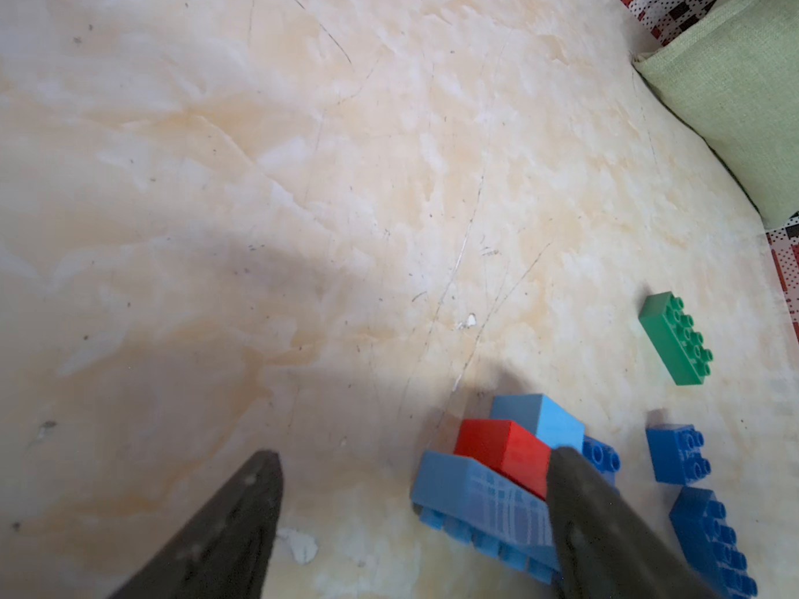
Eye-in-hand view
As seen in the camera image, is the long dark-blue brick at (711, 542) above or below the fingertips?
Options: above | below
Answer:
below
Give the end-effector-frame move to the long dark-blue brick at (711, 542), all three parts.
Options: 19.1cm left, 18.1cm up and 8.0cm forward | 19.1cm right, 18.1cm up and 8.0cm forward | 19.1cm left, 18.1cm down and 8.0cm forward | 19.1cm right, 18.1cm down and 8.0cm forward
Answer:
19.1cm right, 18.1cm down and 8.0cm forward
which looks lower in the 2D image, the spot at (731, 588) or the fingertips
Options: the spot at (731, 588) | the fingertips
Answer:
the spot at (731, 588)
